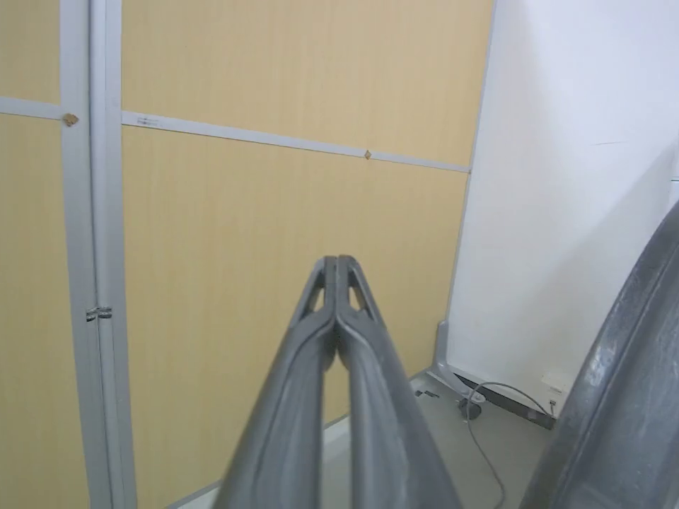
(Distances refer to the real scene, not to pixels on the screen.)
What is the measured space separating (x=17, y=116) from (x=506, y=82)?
109.0cm

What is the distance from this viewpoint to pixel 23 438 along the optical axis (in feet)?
1.45

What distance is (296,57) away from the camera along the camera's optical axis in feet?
1.91

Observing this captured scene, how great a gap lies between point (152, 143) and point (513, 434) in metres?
1.17

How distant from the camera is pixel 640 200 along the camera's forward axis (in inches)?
31.08

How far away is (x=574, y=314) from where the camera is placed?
0.93m

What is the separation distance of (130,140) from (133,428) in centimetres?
44.4

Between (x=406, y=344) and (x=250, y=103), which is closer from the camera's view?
(x=250, y=103)

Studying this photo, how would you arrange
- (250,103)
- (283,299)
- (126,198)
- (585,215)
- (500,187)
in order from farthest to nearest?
(500,187)
(585,215)
(283,299)
(250,103)
(126,198)

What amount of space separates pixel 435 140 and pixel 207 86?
2.038ft

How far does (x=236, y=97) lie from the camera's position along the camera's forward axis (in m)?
0.53

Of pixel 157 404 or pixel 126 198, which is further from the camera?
pixel 157 404

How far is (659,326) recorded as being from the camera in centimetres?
14.6

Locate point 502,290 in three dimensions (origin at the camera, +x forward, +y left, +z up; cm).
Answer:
(107.5, -50.6, -11.5)

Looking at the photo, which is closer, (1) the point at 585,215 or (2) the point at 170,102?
(2) the point at 170,102

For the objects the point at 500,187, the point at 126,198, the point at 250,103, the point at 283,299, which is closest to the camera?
the point at 126,198

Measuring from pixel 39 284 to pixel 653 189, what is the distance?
1.17 metres

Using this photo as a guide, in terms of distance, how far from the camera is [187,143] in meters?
0.50

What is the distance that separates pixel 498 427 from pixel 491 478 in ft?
0.72

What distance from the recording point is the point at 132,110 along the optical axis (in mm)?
439

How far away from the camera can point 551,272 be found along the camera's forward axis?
96.2 cm

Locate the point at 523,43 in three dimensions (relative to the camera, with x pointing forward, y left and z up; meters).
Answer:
(0.919, -0.510, 0.586)

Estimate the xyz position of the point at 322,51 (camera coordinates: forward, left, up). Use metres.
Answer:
(0.613, 0.031, 0.367)
